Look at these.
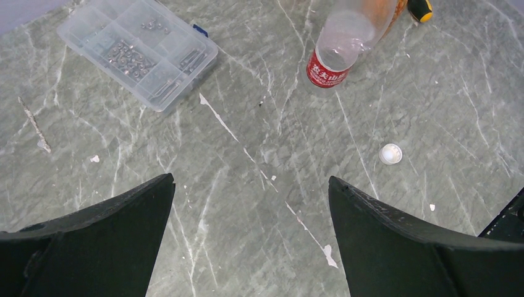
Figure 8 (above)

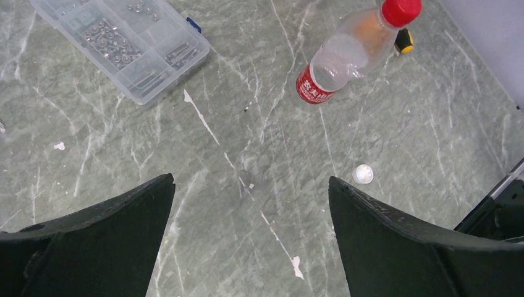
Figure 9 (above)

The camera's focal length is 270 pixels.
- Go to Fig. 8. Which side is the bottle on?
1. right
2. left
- 1
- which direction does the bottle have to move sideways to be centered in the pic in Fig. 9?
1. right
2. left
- 2
